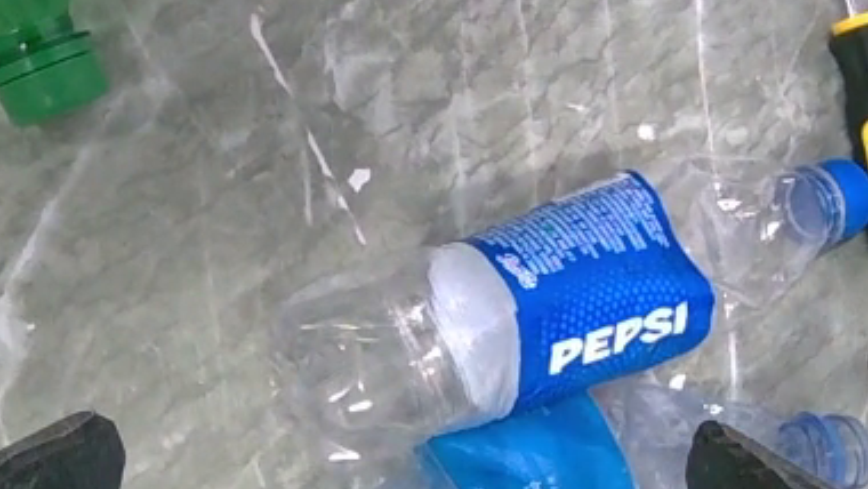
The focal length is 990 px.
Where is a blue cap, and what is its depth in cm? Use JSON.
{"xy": [850, 177], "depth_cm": 36.5}
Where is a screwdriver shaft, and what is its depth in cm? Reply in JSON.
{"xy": [850, 1], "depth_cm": 39.2}
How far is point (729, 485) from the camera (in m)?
0.13
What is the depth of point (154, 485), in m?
0.31
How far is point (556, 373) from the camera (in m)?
0.30
